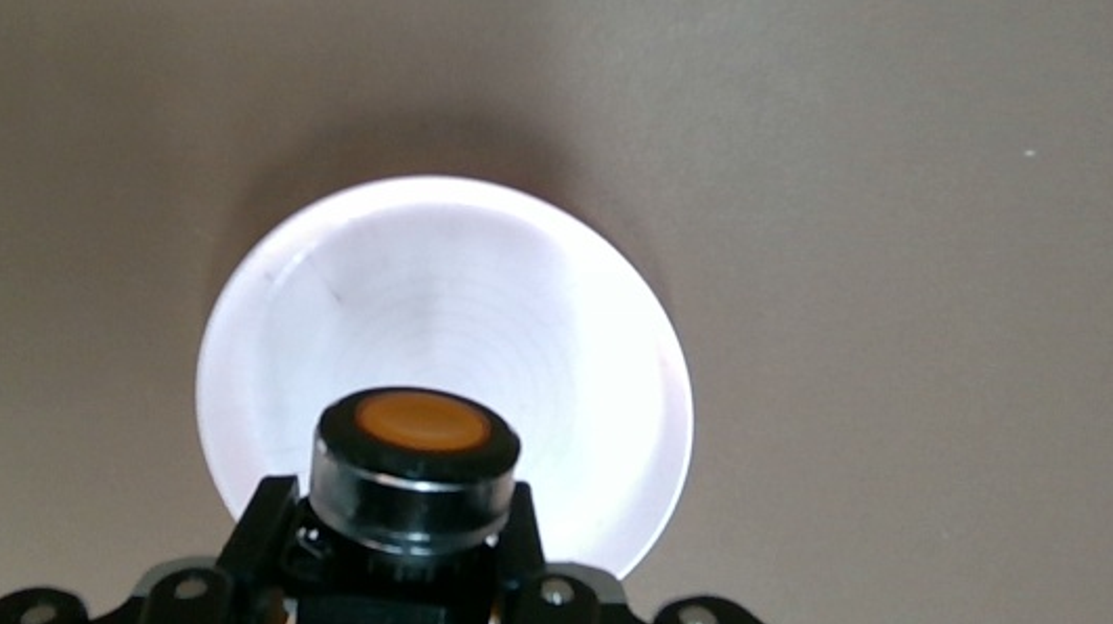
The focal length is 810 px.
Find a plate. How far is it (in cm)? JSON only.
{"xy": [470, 294], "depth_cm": 30.3}
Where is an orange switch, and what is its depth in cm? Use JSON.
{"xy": [413, 472], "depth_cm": 13.1}
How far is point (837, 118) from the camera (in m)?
0.280
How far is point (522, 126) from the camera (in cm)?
29.3
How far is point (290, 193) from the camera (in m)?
0.309
